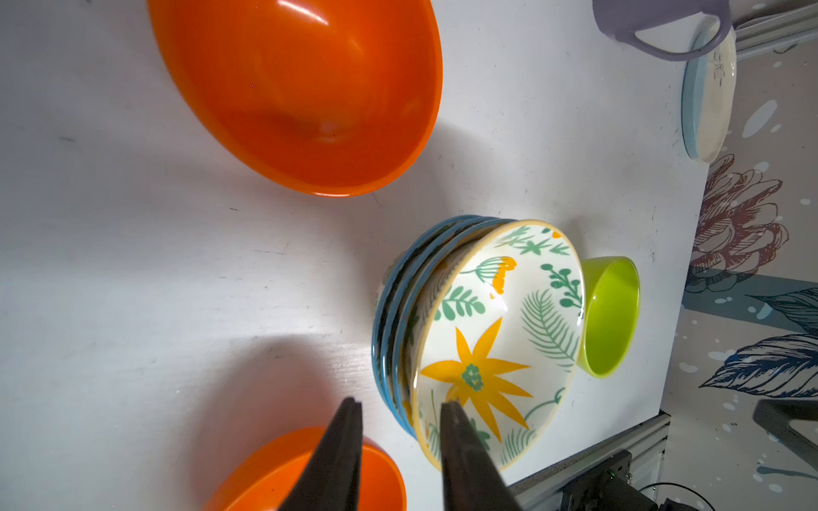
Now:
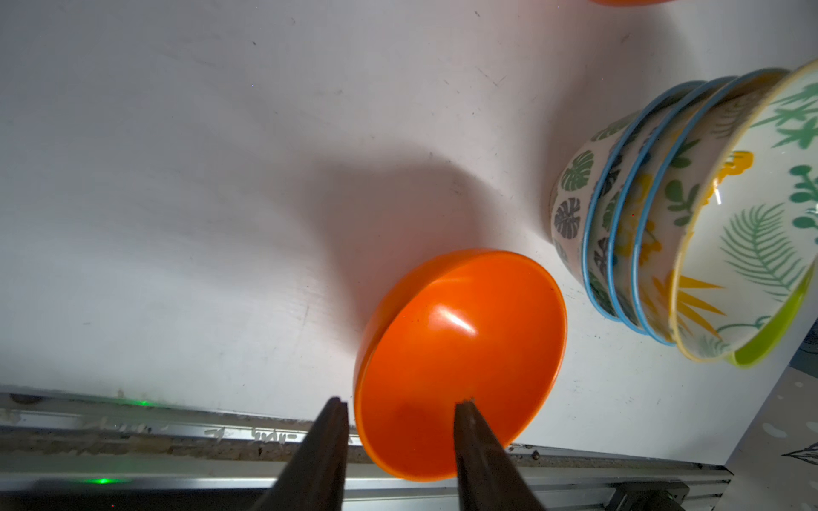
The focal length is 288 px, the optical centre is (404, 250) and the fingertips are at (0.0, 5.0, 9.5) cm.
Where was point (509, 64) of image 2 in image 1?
[288, 231]
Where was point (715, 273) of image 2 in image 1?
[523, 353]
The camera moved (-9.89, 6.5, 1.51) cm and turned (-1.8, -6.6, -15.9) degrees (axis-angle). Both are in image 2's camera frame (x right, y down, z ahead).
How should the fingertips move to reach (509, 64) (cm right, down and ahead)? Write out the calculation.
In image 1: (288, 231)
Lens distortion: small
Without the rotation = (288, 231) rotated by (1.8, 6.6, 15.9) degrees = (335, 197)
Shift in x = 335 - 509 = -174 px
Pixels from centre = 335 - 404 = -69 px
Depth = (focal length × move right - pixels from centre × move ahead) / shift = (288 × (-9.89) - (-69) × 1.51) / (-174) = (-2848.32 - (-104.19)) / (-174) = -2744.13 / (-174) = 15.8 cm
Right of the camera ≈ 5.8 cm
Down from the camera ≈ -9.6 cm
Offset = (right, down, depth) - fingertips = (5.8, -9.6, 15.8) - (0.0, 5.0, 9.5) = (5.8, -14.6, 6.3) cm
Would closing now pinch that exact spot? no
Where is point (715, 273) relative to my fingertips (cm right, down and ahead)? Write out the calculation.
In image 1: (523, 353)
Lens distortion: small
Without the rotation = (523, 353) rotated by (1.8, 6.6, 15.9) degrees = (528, 382)
Shift in x = 528 - 715 = -187 px
Pixels from centre = 528 - 404 = 124 px
Depth = (focal length × move right - pixels from centre × move ahead) / shift = (288 × (-9.89) - 124 × 1.51) / (-187) = (-2848.32 - 187.24) / (-187) = -3035.56 / (-187) = 16.2 cm
Right of the camera = (x - centre x) × depth / focal length = (715 - 404) × 16.2 / 288 = 17.5 cm
Down from the camera = (y - centre y) × depth / focal length = (273 - 250) × 16.2 / 288 = 1.3 cm
Offset = (right, down, depth) - fingertips = (17.5, 1.3, 16.2) - (0.0, 5.0, 9.5) = (17.5, -3.7, 6.7) cm
Would closing now pinch that exact spot? no
